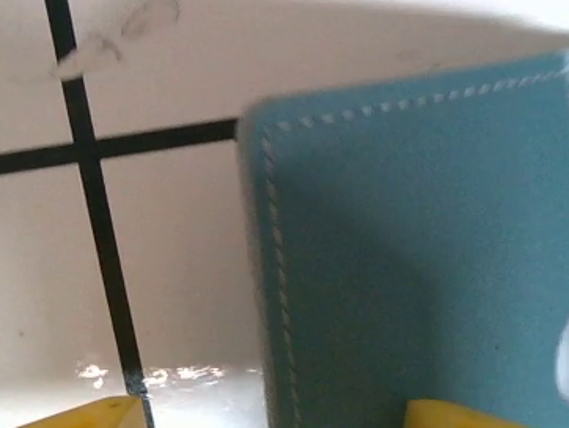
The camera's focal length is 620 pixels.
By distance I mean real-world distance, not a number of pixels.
Operator: How distant is pixel (434, 70) from pixel (206, 236)? Reply in plain English.
Robot: Close to 50 millimeters.
Operator: Pixel (30, 232): more than 300 millimeters from the lens or not? True or false?
Robot: false
Operator: Find the real distance, not the image one, between pixel (242, 74) and pixel (30, 232). Reply in plain English.
Robot: 48 millimeters or so.
Operator: Tell me the distance from the viewpoint to pixel (206, 236). Reply in plain English.
Robot: It's about 114 millimeters away.
Operator: Depth reading at pixel (535, 49)? Reply in plain English.
Robot: 110 millimeters from the camera.
Operator: Estimate how far from the lens pixel (360, 77) is. Reply in plain English.
Robot: It's 109 millimeters away.
Operator: how far apart pixel (360, 77) and pixel (93, 250)
Reply in plain English.
Robot: It's about 58 millimeters.
Operator: I'd like the distance from the camera to pixel (93, 250). Reply in plain English.
Robot: 113 millimeters from the camera.
